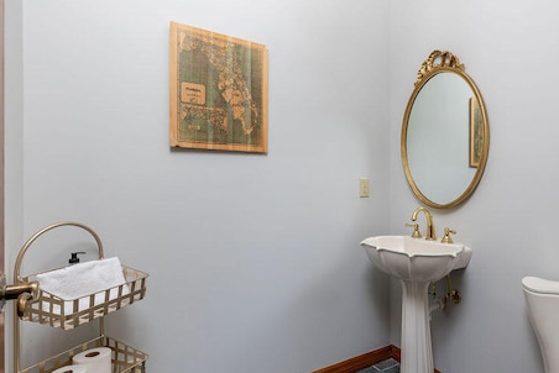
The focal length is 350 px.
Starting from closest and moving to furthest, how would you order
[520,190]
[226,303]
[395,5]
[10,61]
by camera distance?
[10,61], [520,190], [226,303], [395,5]

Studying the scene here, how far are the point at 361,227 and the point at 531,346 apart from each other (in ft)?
3.27

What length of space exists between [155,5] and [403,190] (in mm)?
1562

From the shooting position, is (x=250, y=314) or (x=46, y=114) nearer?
(x=46, y=114)

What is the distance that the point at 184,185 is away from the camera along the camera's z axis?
1.62 metres

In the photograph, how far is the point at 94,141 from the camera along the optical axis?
145 cm

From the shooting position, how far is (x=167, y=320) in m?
1.60

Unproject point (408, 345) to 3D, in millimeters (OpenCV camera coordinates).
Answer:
(647, 791, 1678)

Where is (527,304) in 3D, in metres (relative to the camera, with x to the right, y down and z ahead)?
(0.94, 0.45, 1.22)

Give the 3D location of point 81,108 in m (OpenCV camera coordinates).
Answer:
(-0.73, -0.29, 1.43)

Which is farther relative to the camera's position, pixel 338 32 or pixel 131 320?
pixel 338 32

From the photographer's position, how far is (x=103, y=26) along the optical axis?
1.46 m

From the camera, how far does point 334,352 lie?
2000 millimetres

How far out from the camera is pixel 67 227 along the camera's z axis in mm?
1427

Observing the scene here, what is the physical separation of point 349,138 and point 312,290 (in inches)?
34.8

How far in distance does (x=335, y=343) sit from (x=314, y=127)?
1.24 m

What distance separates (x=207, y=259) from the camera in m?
1.67

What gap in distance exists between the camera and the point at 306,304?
1914mm

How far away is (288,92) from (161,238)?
3.07 feet

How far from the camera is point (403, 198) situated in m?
2.04

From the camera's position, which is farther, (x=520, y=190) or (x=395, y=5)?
(x=395, y=5)

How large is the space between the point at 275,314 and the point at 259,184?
68cm

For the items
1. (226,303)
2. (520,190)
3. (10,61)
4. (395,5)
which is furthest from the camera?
(395,5)
